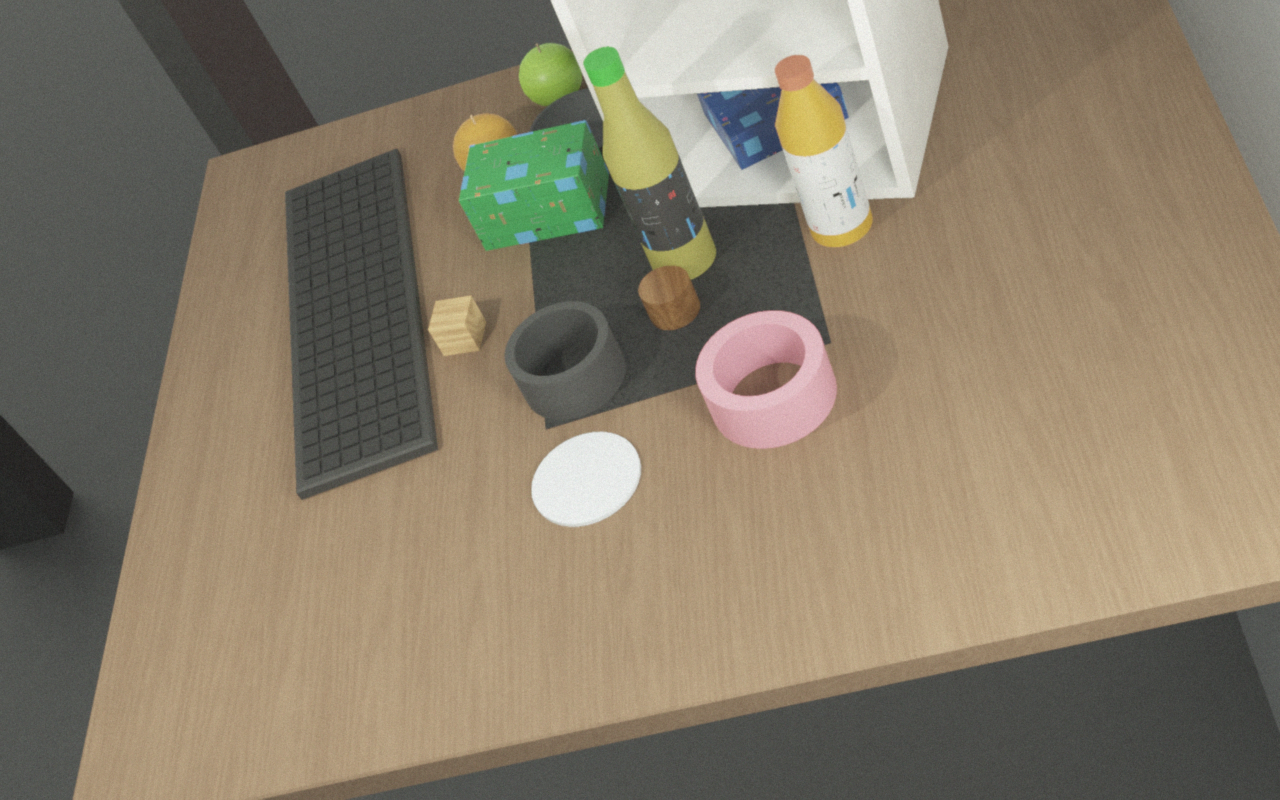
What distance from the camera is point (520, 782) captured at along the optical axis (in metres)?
2.270

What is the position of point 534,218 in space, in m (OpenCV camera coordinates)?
(-0.099, -0.171, 1.509)

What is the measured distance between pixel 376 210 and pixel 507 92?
0.676 ft

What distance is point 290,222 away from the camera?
165.6cm

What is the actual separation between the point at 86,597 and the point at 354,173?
4.688 ft

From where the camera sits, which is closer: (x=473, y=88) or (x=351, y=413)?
(x=351, y=413)

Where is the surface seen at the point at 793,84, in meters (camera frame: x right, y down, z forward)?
(0.123, -0.253, 1.283)

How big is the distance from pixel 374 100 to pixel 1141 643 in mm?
2121

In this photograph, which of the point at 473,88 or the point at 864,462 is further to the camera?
the point at 473,88

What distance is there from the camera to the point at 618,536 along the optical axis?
4.154 feet

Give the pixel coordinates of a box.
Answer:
[535,186]

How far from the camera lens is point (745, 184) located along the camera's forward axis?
1.471 m

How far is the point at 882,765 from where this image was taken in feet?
6.926

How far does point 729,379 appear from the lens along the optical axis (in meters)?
1.318

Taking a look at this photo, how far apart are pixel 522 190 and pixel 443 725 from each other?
0.522 meters

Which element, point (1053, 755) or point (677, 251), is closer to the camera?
point (677, 251)

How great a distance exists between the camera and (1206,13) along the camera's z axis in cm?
131.4

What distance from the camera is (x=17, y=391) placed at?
3.244 meters
